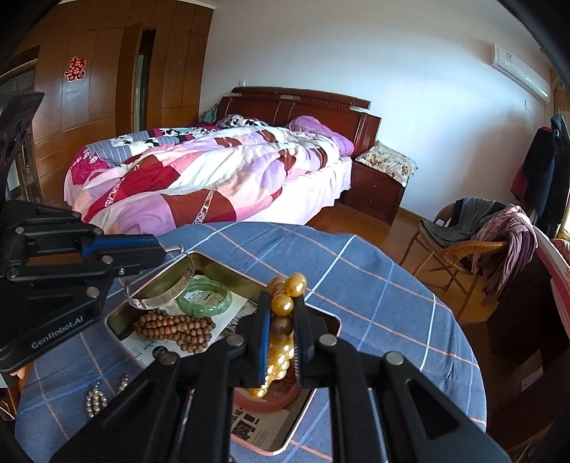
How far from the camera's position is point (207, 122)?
2589 mm

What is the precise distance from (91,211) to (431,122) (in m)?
2.54

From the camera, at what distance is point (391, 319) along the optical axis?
254 mm

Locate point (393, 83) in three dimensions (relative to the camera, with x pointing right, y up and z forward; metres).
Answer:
(1.120, 1.559, 1.476)

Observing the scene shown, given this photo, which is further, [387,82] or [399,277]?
[387,82]

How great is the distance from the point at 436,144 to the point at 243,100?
224.3 cm

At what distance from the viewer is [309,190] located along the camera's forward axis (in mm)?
1172

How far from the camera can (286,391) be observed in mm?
170

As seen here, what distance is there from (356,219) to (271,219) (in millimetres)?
1186

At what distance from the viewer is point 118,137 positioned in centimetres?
128.4

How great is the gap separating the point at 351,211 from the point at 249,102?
1.77 metres

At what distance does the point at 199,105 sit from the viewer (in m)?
2.84

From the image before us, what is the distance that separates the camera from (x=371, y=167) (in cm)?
170.2

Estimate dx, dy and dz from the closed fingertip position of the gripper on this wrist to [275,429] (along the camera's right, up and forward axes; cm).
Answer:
(-0.3, -12.5, 0.9)

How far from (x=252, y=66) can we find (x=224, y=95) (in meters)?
0.61

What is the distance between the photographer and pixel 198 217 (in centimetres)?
56.0

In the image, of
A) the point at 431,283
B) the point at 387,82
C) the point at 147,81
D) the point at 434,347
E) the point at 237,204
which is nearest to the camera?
the point at 434,347

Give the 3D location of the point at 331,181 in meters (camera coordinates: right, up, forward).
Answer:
(0.371, 0.433, 1.449)

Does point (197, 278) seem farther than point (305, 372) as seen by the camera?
Yes

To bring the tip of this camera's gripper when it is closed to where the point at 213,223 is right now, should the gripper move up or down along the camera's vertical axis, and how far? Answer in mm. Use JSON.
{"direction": "up", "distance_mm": 71}

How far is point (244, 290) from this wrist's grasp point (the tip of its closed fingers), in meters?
0.13

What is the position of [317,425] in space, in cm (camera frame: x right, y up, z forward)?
(3.7, -16.8, 14.6)

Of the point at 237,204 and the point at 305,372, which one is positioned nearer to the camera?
the point at 305,372

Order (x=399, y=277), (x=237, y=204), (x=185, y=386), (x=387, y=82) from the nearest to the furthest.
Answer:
(x=185, y=386) < (x=399, y=277) < (x=237, y=204) < (x=387, y=82)

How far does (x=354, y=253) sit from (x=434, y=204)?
2.11 meters

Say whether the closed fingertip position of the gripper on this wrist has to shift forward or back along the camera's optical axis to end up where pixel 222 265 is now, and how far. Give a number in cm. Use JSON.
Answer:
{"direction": "forward", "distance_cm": 11.8}

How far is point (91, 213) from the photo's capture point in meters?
0.56
